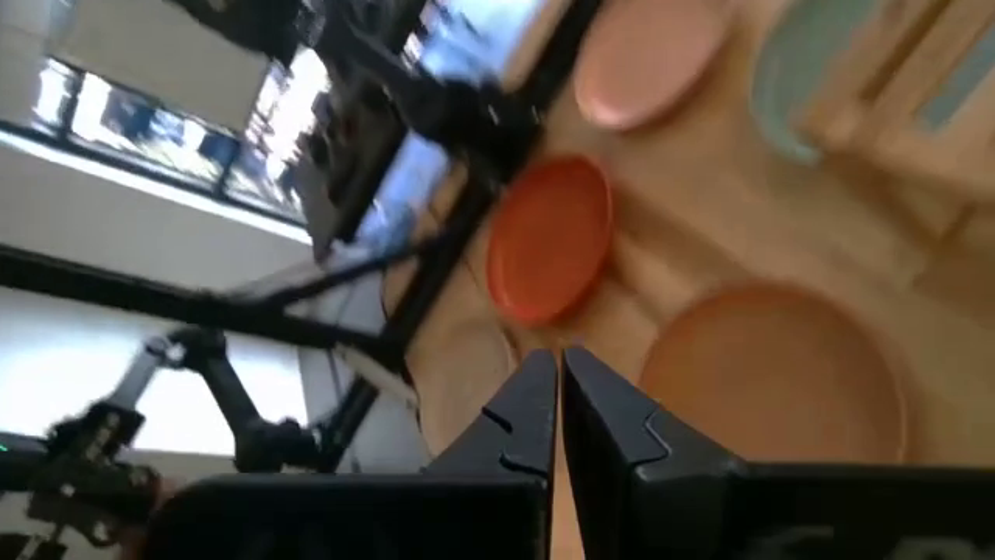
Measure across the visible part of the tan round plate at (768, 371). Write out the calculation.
Physical span ~ 17.5 cm
Edge pixels: (644, 371), (897, 375)
Apparent span = sqrt((897 - 644)**2 + (375 - 371)**2) = 253 px
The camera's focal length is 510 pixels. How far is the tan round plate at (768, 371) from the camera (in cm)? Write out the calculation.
Depth = focal length * physical span / apparent span = 510 * 17.5 / 253 = 35.3 cm
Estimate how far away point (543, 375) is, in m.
0.087
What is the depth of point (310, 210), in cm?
120.1
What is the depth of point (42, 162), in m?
2.670
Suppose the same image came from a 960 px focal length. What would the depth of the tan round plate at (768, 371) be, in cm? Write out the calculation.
Depth = focal length * physical span / apparent span = 960 * 17.5 / 253 = 66.4 cm
